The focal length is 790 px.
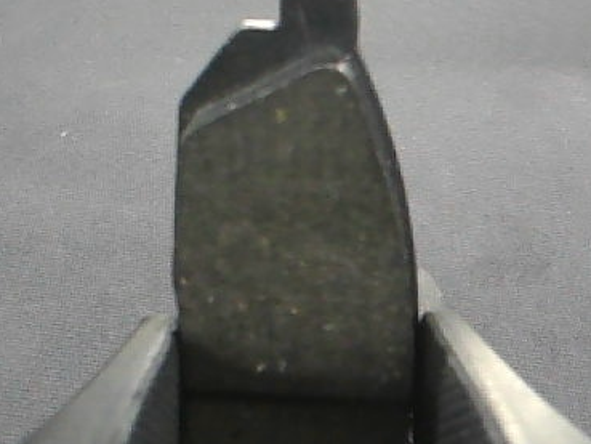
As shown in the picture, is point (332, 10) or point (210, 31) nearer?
point (332, 10)

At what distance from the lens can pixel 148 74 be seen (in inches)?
24.74

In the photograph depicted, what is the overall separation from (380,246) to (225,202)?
0.03 m

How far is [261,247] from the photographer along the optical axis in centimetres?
13.1

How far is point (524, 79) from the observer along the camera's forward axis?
609mm

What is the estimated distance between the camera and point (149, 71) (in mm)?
633

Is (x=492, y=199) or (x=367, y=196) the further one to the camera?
(x=492, y=199)

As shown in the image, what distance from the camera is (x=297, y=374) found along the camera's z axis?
0.453 ft

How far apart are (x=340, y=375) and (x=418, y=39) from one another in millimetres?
560

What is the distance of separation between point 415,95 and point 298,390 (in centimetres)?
48.4

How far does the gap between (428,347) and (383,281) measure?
0.02 metres

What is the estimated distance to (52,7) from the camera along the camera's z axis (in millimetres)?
722

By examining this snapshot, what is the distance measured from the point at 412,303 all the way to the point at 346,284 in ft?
0.04

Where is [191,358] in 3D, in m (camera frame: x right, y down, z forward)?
(-0.018, 0.023, 0.136)

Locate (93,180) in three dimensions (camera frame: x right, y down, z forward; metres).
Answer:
(-0.135, -0.028, 0.530)

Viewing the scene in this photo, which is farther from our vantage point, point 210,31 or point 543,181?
point 210,31

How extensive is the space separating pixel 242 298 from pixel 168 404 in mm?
31

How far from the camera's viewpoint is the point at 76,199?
20.29 inches

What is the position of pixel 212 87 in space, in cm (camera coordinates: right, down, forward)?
(-1.3, -2.1, 12.2)

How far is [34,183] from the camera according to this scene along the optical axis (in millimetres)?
529

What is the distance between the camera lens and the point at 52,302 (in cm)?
45.1

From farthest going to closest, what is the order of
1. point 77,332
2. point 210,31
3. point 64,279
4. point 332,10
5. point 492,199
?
point 210,31
point 492,199
point 64,279
point 77,332
point 332,10

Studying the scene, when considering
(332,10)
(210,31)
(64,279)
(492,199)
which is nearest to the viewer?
(332,10)
